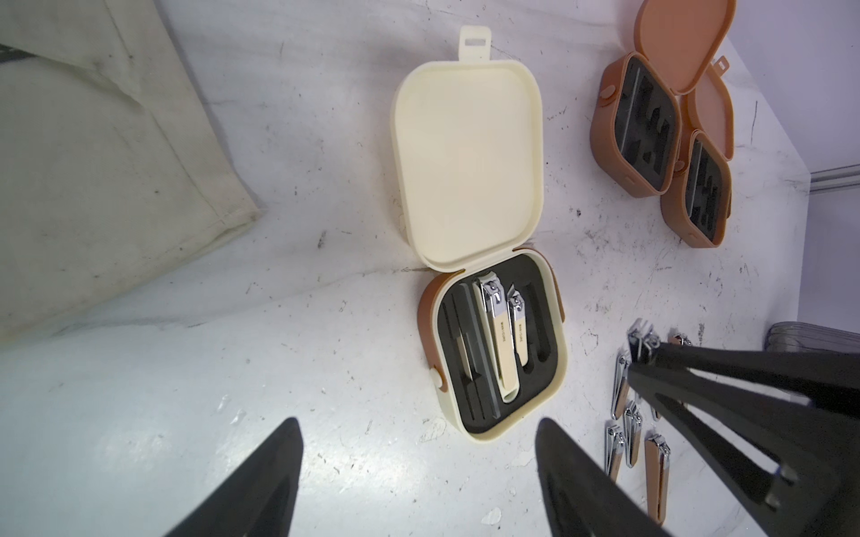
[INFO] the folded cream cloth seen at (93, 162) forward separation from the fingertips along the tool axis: 6.6 centimeters.
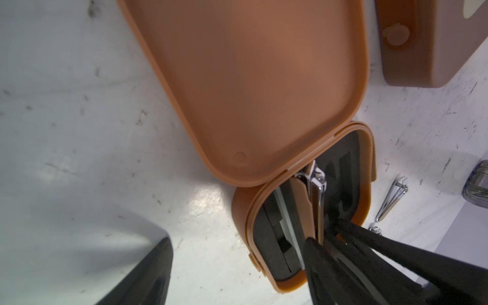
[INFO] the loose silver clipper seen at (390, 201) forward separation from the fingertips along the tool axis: 9.8 centimeters.
